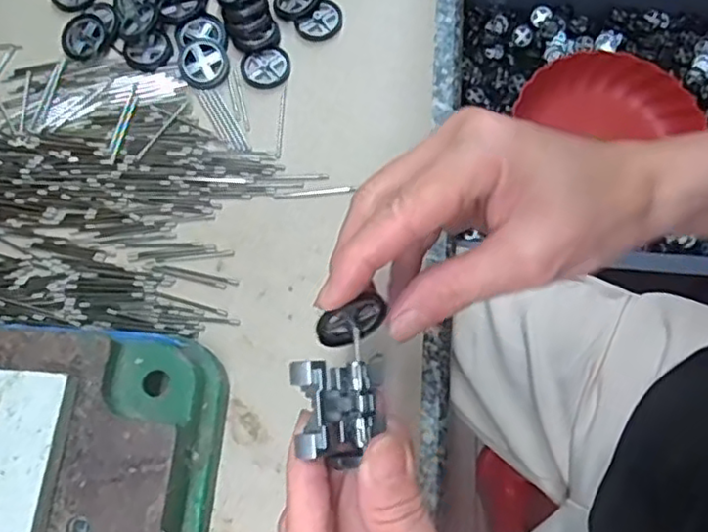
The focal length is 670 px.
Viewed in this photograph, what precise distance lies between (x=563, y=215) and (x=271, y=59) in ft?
0.70

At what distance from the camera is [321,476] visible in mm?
230

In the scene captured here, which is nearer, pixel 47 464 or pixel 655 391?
pixel 47 464

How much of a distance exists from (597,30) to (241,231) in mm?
719

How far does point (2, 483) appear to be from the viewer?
0.821ft

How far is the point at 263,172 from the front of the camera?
0.35 m

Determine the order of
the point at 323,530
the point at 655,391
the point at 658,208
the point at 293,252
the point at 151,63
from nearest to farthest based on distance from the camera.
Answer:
1. the point at 323,530
2. the point at 658,208
3. the point at 293,252
4. the point at 151,63
5. the point at 655,391

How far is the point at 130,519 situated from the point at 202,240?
140 mm

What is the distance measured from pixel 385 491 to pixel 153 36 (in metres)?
0.29

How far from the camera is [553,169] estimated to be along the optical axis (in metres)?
0.23

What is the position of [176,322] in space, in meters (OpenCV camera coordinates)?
(-0.086, 0.027, 0.323)

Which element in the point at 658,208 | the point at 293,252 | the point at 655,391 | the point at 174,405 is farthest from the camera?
the point at 655,391

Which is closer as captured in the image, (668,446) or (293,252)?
(293,252)

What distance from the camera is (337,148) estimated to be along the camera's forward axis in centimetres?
35.6

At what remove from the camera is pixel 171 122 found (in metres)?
0.36

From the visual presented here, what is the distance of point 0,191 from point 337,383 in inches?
8.89

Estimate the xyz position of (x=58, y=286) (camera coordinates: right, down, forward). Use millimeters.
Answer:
(-148, 10, 332)

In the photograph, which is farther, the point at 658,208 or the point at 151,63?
the point at 151,63

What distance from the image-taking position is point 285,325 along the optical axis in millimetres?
323

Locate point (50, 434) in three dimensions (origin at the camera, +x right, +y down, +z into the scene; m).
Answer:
(-0.117, 0.065, 0.257)

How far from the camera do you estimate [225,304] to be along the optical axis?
1.076 ft

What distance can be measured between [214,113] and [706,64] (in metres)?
0.75

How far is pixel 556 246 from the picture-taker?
0.23 metres
